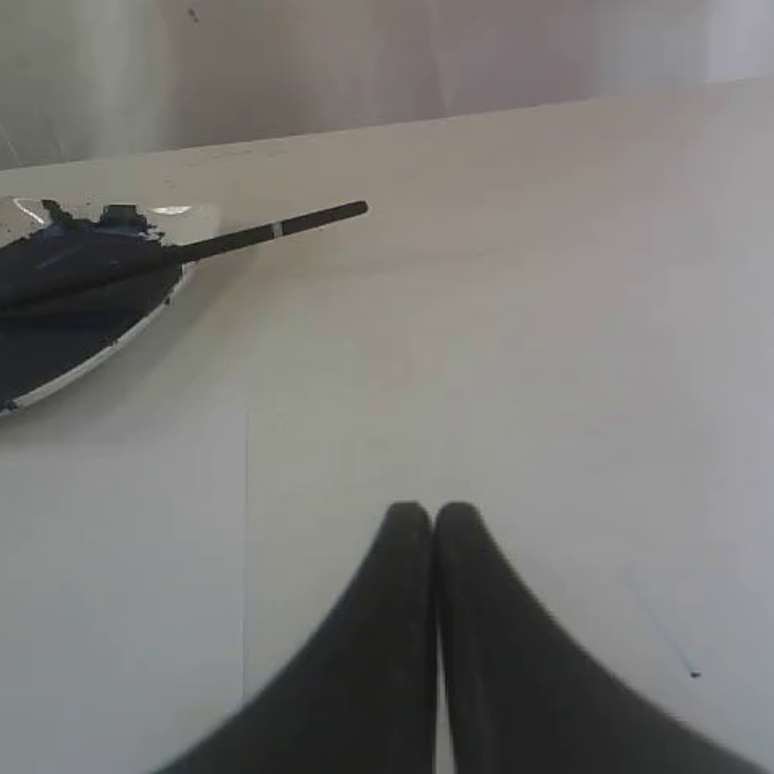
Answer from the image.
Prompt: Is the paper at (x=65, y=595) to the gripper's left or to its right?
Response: Left.

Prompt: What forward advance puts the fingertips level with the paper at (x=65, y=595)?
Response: 0.168 metres.

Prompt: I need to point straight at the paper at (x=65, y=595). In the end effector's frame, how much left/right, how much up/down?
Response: 0.141 metres to the left; 0.131 metres down.

